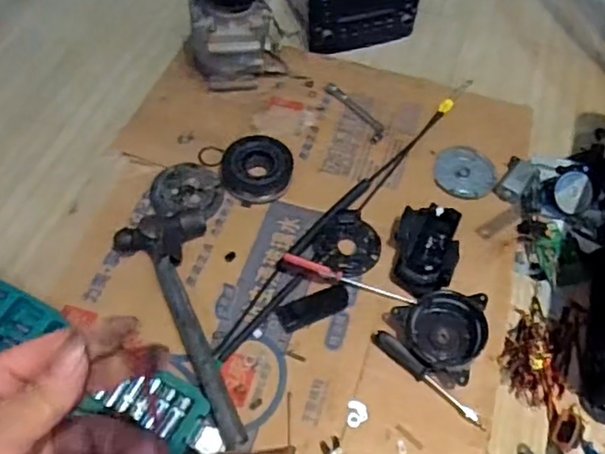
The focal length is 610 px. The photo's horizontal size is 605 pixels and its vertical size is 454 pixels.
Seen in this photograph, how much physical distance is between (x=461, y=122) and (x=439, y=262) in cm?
32.8

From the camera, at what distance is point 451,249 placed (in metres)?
0.826

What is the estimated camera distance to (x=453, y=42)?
1178mm

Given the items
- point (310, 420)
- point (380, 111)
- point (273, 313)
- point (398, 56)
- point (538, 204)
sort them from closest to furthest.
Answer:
point (310, 420)
point (273, 313)
point (538, 204)
point (380, 111)
point (398, 56)

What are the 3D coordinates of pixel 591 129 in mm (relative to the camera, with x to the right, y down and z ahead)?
(520, -176, 1080)

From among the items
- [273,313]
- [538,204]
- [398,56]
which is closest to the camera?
[273,313]

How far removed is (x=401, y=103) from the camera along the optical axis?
105.9 centimetres

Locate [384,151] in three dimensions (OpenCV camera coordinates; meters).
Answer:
(0.135, -0.124, 1.001)

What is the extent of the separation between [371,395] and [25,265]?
510 millimetres

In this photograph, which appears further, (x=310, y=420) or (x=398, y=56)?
(x=398, y=56)

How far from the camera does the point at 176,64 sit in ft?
3.669

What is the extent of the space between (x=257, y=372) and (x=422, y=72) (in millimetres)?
663

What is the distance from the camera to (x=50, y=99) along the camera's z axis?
3.541ft

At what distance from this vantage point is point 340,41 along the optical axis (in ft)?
3.664

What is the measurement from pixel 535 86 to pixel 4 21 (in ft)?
3.324

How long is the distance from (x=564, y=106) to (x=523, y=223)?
0.314 meters

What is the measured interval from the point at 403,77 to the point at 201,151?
394mm

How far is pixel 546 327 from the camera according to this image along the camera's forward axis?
32.80 inches

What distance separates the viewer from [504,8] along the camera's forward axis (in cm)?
124.0

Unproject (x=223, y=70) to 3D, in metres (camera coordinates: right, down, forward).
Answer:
(-0.133, -0.263, 1.042)

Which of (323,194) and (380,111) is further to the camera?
(380,111)

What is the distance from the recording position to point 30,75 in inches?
44.84

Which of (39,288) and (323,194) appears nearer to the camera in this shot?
(39,288)
